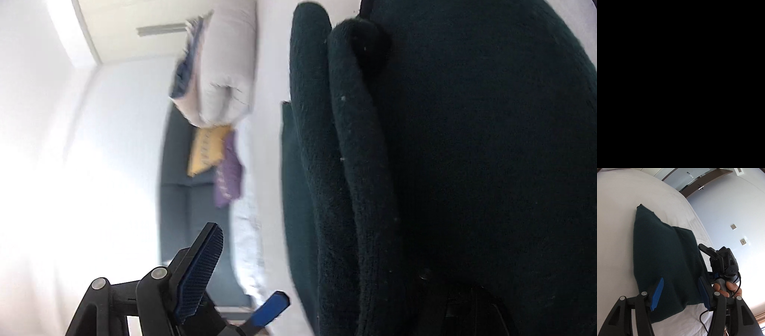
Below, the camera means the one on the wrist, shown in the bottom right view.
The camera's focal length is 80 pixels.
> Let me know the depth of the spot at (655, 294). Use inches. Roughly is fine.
3 inches, roughly.
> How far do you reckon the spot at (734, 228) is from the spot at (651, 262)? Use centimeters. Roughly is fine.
Estimated: 151 centimeters.
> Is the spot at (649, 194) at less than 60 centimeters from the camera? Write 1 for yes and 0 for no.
1
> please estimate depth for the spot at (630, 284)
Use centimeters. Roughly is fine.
I'd say 12 centimeters.
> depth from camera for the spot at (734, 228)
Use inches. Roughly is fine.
It's 45 inches away.
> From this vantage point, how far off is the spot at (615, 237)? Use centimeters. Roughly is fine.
Estimated at 13 centimeters.
